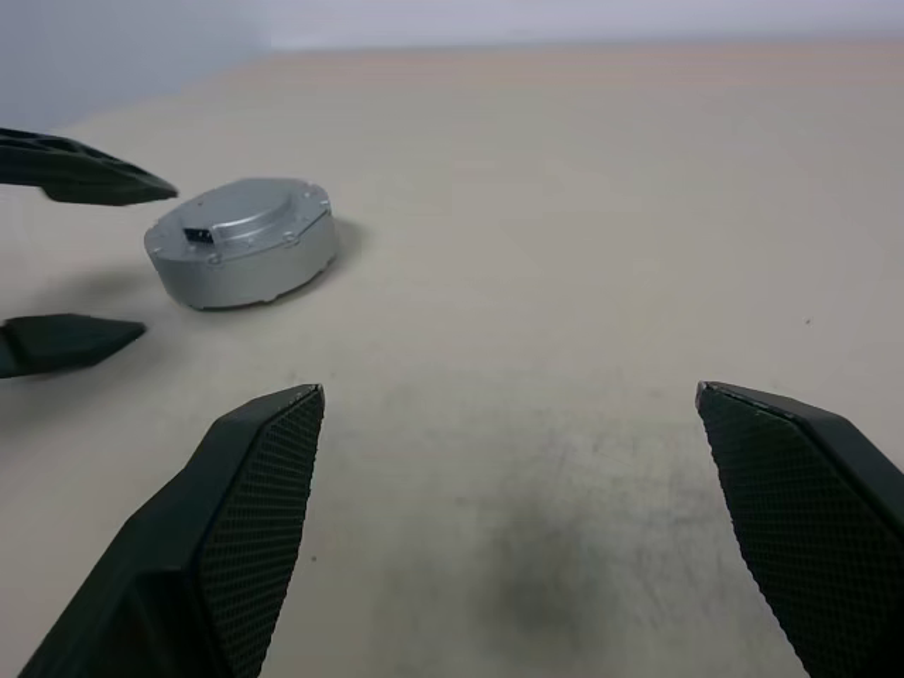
Query: How about the motor, does it exceed 4.9 inches across?
A. Yes B. No
Result: B
Query: What's the distance to the motor from the camera position?
A. 19.9 inches B. 10.0 inches
Result: B
